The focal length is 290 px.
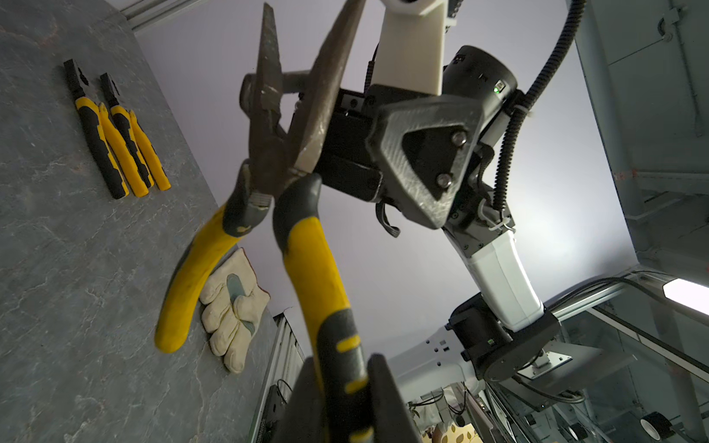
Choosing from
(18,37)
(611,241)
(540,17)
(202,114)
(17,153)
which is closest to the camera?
(17,153)

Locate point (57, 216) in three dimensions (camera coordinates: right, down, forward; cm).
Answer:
(-28.8, -0.4, 26.3)

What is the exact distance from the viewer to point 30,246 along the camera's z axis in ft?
0.762

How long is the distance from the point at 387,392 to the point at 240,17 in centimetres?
73.9

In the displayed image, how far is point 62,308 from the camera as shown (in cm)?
24.0

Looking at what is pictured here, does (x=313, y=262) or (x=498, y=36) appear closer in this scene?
(x=313, y=262)

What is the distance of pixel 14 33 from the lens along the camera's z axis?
0.288 meters

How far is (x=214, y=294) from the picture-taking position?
1.491ft

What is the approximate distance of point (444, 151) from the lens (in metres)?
0.128

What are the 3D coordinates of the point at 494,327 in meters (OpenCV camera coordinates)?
(0.186, 0.132, 0.411)

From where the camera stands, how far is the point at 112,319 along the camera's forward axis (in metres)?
0.283

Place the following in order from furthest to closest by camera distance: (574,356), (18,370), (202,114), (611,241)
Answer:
(611,241)
(574,356)
(202,114)
(18,370)

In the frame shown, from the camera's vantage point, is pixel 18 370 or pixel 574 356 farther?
pixel 574 356

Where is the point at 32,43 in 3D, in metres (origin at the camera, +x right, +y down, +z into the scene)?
(-0.377, -0.195, 0.305)

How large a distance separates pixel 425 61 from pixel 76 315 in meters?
0.341

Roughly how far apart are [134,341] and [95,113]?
10.48 inches

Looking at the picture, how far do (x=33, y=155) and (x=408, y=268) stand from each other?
2.269 feet

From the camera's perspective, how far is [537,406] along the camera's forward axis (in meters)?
0.657

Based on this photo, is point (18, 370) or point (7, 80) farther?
point (7, 80)

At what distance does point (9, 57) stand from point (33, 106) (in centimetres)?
5.1

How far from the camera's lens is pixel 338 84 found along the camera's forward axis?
0.093 metres

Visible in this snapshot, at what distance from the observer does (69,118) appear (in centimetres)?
31.9

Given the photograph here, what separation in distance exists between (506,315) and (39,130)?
557 millimetres
